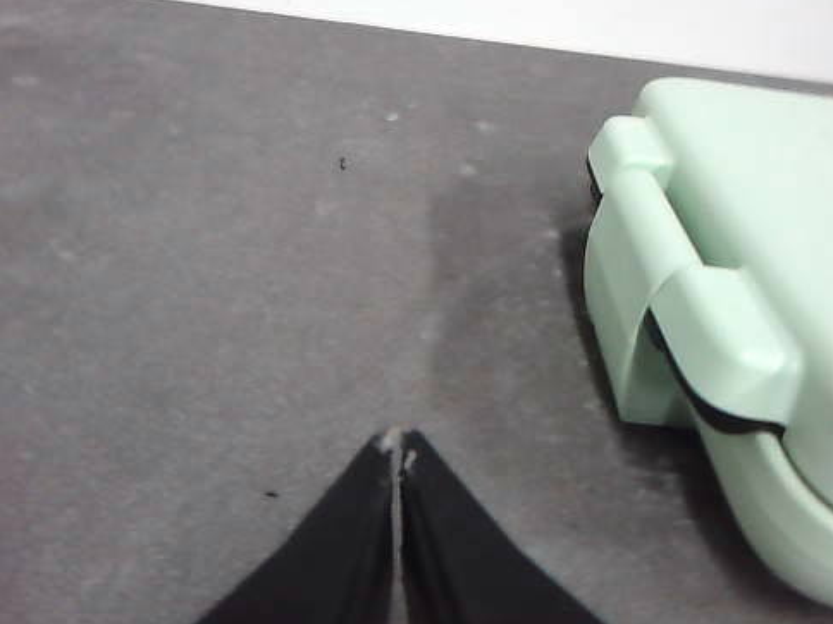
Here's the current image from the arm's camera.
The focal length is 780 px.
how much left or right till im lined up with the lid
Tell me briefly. Estimate: 114mm right.
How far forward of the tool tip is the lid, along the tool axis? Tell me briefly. Something like 99mm.
